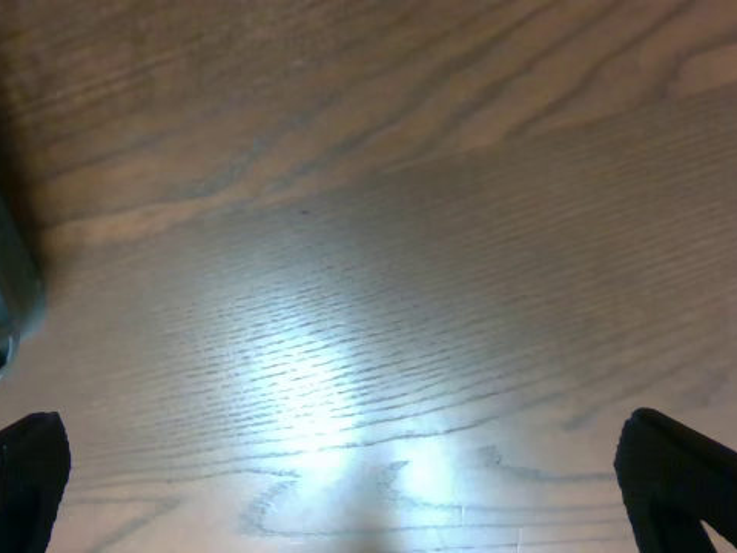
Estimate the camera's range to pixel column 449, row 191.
About 26.9 centimeters.
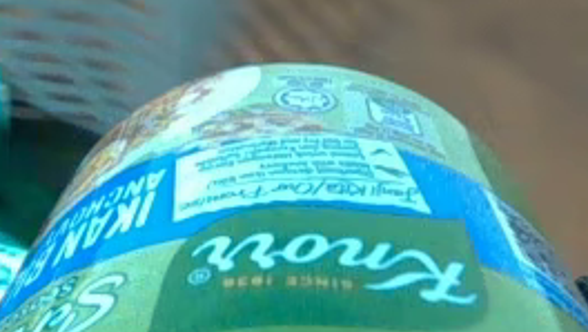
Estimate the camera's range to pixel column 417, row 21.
About 49.4 centimeters.
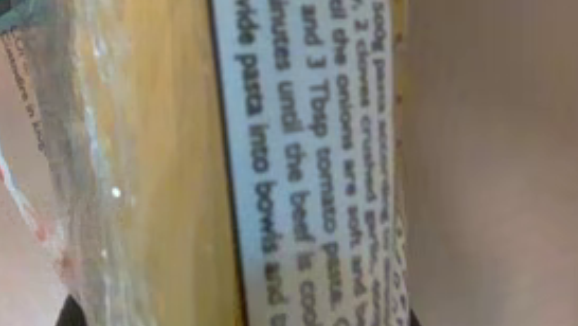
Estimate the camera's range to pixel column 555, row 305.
About 21.5 centimeters.
